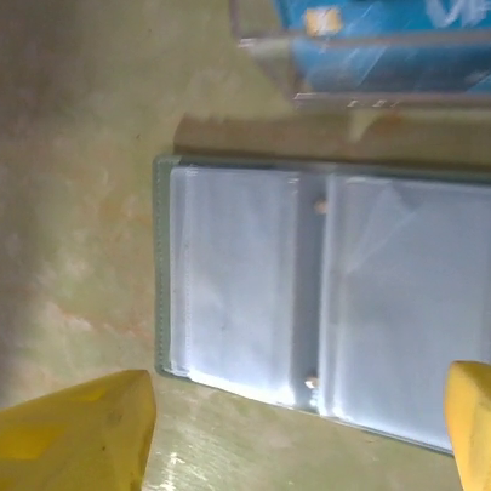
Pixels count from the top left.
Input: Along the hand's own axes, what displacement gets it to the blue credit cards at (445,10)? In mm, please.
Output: Right by 41 millimetres, up by 66 millimetres and forward by 73 millimetres.
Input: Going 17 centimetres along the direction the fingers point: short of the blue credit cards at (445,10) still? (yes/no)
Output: No.
